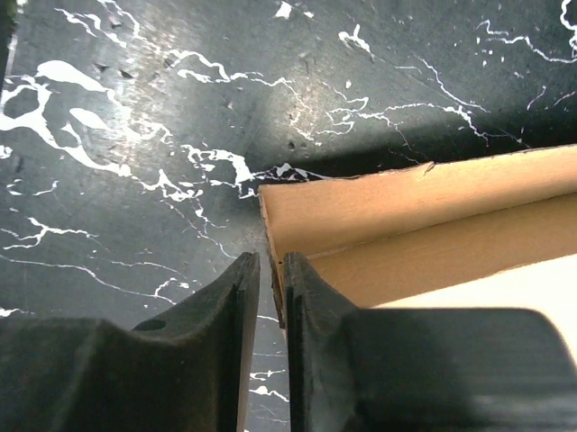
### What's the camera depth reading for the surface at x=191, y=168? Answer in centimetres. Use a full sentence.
The distance between the lens and the surface at x=191, y=168 is 17.4 cm.

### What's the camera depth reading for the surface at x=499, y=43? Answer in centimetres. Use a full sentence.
Relative to the camera, the surface at x=499, y=43 sits at a depth of 17.0 cm.

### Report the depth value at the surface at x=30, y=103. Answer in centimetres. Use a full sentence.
The camera is separated from the surface at x=30, y=103 by 15.5 cm.

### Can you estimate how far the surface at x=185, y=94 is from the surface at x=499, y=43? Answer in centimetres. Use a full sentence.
The distance of the surface at x=499, y=43 from the surface at x=185, y=94 is about 15.2 cm.

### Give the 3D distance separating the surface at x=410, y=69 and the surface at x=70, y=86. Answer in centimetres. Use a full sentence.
The real-world distance between the surface at x=410, y=69 and the surface at x=70, y=86 is approximately 15.6 cm.

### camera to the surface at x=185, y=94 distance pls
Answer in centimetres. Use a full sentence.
From where the picture was taken, the surface at x=185, y=94 is about 16.1 cm away.

